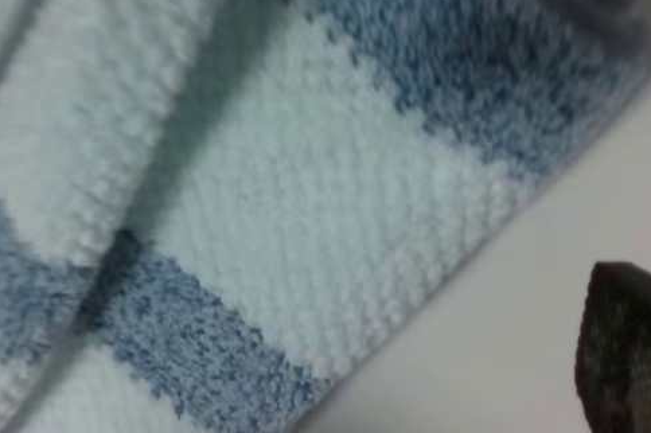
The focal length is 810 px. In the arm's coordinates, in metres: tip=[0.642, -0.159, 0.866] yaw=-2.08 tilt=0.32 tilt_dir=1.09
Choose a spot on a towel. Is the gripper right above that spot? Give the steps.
Towel: pixel (271, 59)
Spot straight below the gripper: (370, 104)
Gap right in the image ≈ -0.027 m
Gap up in the image ≈ 0.009 m
Image right, in the arm's axes = (cos(yaw), sin(yaw)) = (cos(-2.08), sin(-2.08)) = (-0.487, -0.873)
Image up, in the arm's axes = (-sin(yaw), cos(yaw)) = (0.873, -0.487)
Move = gap right × image right + gap up × image up = -0.027 × (-0.487, -0.873) + 0.009 × (0.873, -0.487) = (0.021, 0.019) m
Goal = tip + move = (0.642, -0.159) + (0.021, 0.019) = (0.663, -0.140) m
Length of the move = √(0.021² + 0.019²) = 0.028 m
Lined up (within 0.02 m)? 0.028 ≥ 0.02, so no
